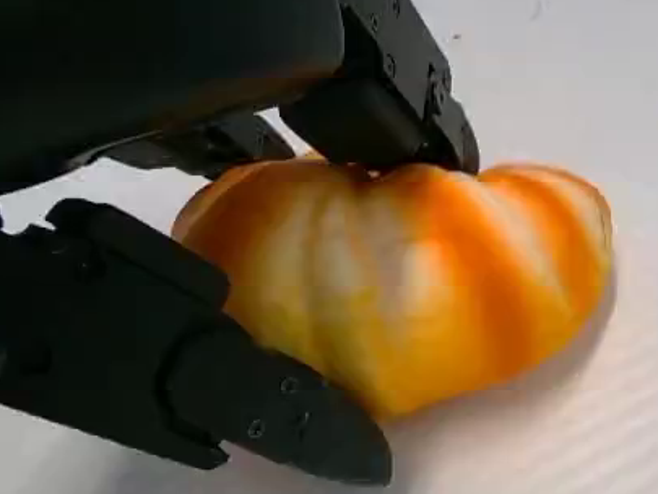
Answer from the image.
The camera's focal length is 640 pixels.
Measure how far the spot at pixel <512, 130> and the spot at pixel <496, 291> are from each other.
A: 0.102 metres
B: 0.158 metres
C: 0.246 metres
D: 0.066 metres
Answer:
A
Relative to the camera, is the spot at pixel <512, 130> nearer than the spot at pixel <624, 186>?
A: Yes
B: No
Answer:
B
The spot at pixel <584, 95>: how much farther than the spot at pixel <582, 361>?
A: 0.074 metres
B: 0.047 metres
C: 0.030 metres
D: 0.114 metres
Answer:
A
From the camera, how far is the spot at pixel <616, 286>?
A: 0.149 metres
B: 0.228 metres
Answer:
A
How far is the spot at pixel <601, 340> from where the picture was taken?
A: 0.140 metres
B: 0.079 metres
Answer:
A
From this vantage point, how far off is the spot at pixel <496, 291>?
A: 0.053 metres
B: 0.080 metres
C: 0.120 metres
D: 0.035 metres
Answer:
C
how far the spot at pixel <601, 340> from the spot at pixel <582, 361>
Answer:
0.007 metres
